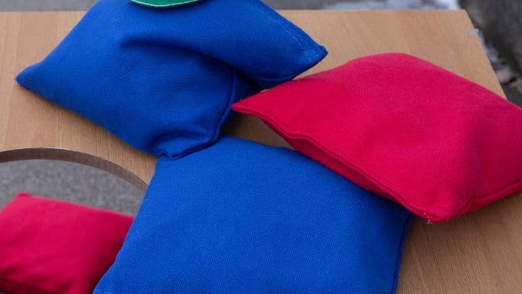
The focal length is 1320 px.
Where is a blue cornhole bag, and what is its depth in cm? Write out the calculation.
Position in the image: (170, 66)
Edges: (19, 83), (322, 47)
Size in the image = sqrt((322 - 19)**2 + (83 - 47)**2) = 305 px
Physical size ~ 19.6 cm
Depth = focal length * physical size / size in the image = 1320 * 19.6 / 305 = 84.8 cm
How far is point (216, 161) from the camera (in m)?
0.821
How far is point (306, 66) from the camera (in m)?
0.851
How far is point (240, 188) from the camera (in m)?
0.795
